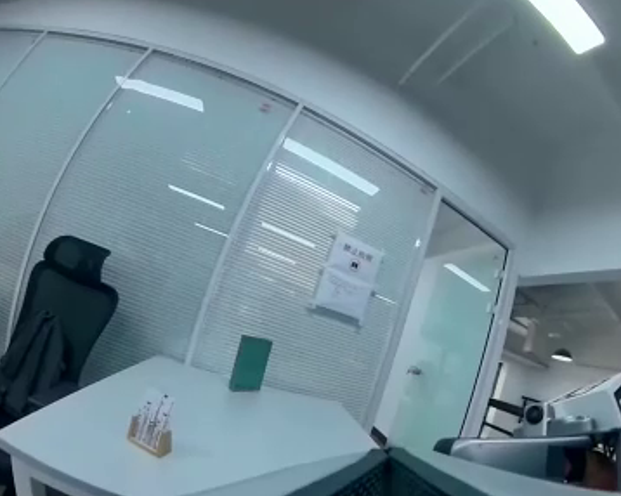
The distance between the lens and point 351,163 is 1.7 metres.
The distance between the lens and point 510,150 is 2.2 metres.
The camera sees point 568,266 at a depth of 1.5 metres.
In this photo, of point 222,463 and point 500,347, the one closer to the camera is point 222,463.
